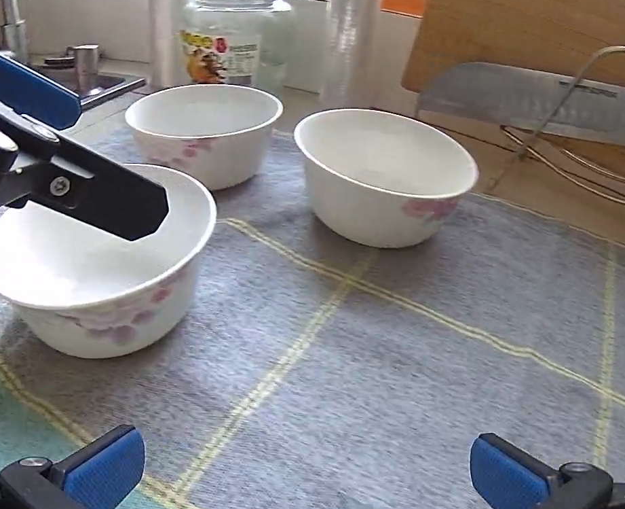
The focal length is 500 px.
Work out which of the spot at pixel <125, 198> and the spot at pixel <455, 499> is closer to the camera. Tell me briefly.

Should be the spot at pixel <125, 198>.

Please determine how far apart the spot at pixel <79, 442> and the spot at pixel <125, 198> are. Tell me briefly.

Around 4.4 inches, point to point.

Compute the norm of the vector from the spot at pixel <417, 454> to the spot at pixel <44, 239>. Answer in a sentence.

It comes to 8.1 inches.

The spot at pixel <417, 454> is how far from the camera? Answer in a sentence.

Its depth is about 7.5 inches.

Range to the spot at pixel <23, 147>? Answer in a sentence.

Its depth is about 3.8 inches.

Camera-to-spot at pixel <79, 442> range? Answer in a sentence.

The depth is 7.1 inches.

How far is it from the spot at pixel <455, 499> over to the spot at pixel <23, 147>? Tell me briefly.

approx 7.3 inches

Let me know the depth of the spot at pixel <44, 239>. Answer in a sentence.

It's 9.1 inches away.

